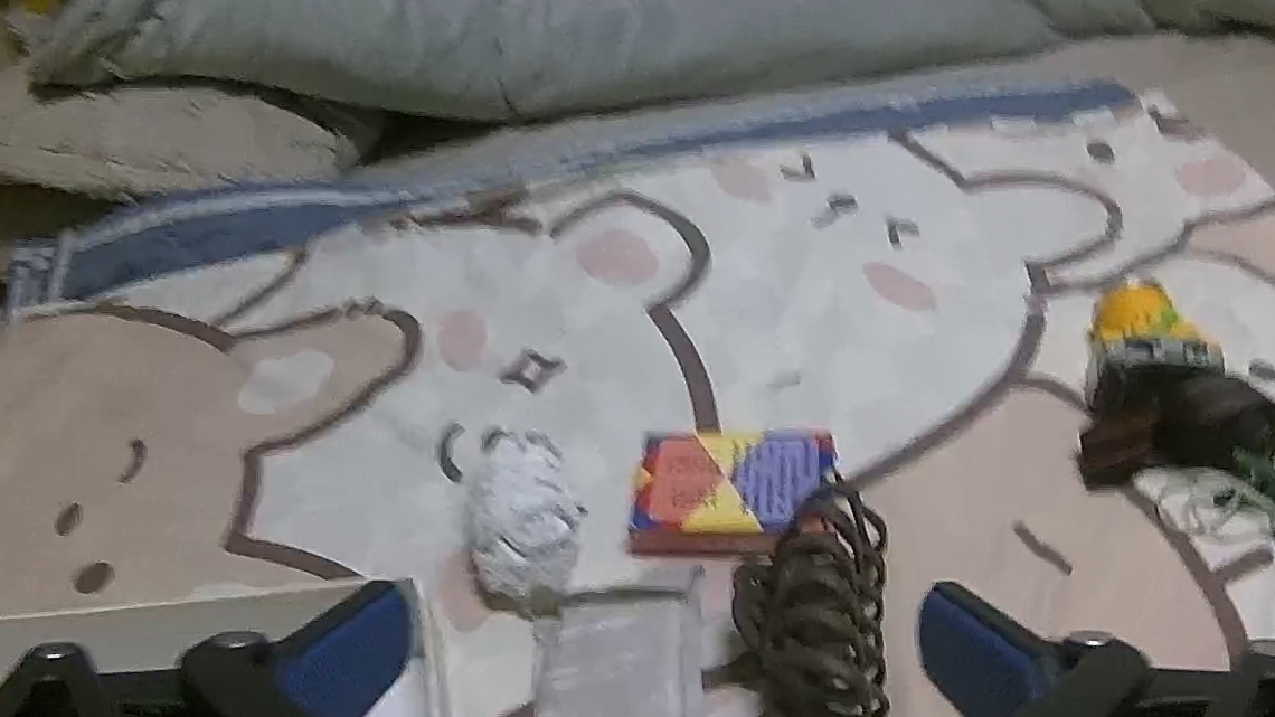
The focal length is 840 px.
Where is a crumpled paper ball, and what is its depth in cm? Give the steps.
Location: (523, 515)
Edge pixels: (465, 527), (583, 514)
Span in the image = sqrt((583 - 465)**2 + (527 - 514)**2) = 119 px
Physical span ~ 5.2 cm
Depth = focal length * physical span / span in the image = 840 * 5.2 / 119 = 36.7 cm
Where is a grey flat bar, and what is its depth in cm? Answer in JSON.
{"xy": [620, 689], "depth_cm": 28.9}
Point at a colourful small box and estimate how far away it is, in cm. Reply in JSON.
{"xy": [735, 490], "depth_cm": 36.7}
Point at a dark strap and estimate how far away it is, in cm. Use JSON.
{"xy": [1209, 418], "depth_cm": 33.1}
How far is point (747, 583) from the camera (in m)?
0.309
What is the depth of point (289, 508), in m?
0.402
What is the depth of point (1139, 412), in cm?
35.6
